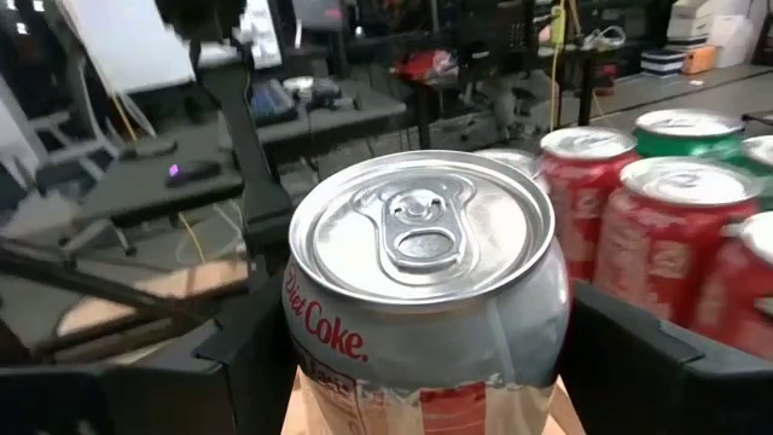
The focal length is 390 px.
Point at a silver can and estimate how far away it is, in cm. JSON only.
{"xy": [425, 289], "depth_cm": 6.7}
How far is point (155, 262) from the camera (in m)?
2.319
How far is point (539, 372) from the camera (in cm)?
7.5
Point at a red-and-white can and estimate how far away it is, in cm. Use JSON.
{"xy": [588, 151], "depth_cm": 23.7}
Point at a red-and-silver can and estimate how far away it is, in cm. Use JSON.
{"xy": [683, 195], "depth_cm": 18.0}
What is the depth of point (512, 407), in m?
0.075
